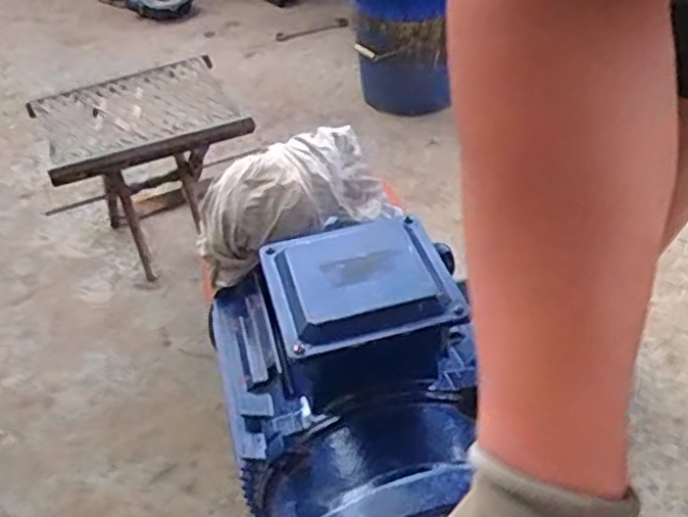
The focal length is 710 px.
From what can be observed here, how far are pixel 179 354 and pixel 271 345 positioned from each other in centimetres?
42.6

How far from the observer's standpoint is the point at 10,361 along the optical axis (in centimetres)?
111.2

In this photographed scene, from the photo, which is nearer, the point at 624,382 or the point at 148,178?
the point at 624,382

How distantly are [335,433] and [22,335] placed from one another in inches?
27.83

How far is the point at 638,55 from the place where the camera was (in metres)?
0.304

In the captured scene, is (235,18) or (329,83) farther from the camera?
(235,18)

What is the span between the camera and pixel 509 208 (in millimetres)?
300

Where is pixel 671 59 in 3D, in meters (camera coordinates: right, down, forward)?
(0.142, -0.086, 0.310)

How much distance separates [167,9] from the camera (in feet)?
6.212

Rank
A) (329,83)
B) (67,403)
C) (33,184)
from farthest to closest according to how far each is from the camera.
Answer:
(329,83), (33,184), (67,403)

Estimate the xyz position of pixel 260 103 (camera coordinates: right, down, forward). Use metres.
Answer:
(-0.188, -0.349, 1.613)

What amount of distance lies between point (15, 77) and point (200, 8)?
0.499 m

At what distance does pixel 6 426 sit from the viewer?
102.2 cm

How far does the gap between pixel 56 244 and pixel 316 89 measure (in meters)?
0.685

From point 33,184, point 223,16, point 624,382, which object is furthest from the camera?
point 223,16

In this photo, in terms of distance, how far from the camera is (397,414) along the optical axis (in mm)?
672

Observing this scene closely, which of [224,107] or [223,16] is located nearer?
[224,107]

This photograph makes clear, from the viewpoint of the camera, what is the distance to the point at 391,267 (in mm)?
663

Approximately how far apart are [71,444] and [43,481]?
58 mm

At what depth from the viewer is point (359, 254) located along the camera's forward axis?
67.8 centimetres

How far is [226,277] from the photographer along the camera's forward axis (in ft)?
2.762

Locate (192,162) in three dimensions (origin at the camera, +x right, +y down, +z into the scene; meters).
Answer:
(-0.253, -0.159, 1.191)

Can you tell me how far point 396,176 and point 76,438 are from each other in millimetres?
758
